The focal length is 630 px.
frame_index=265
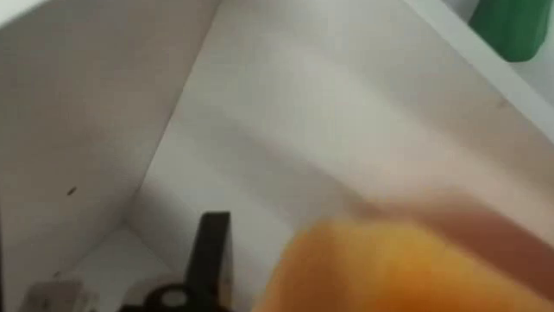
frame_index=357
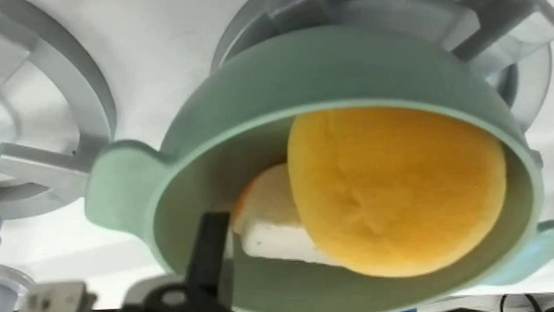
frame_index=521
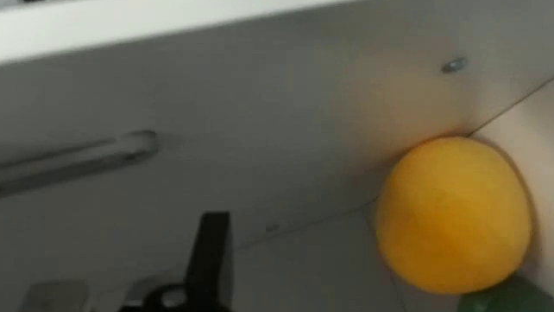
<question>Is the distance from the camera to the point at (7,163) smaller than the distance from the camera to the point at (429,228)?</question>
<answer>Yes.</answer>
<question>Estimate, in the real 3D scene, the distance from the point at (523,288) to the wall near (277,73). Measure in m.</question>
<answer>0.177</answer>
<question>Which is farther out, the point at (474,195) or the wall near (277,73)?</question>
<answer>point at (474,195)</answer>
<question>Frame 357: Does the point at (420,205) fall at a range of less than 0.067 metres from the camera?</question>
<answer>No.</answer>
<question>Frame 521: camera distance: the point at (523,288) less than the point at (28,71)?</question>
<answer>No.</answer>
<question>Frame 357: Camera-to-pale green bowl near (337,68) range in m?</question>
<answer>0.159</answer>
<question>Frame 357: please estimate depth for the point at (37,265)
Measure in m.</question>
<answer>0.353</answer>
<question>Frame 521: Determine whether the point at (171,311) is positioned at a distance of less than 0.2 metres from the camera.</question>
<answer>Yes.</answer>
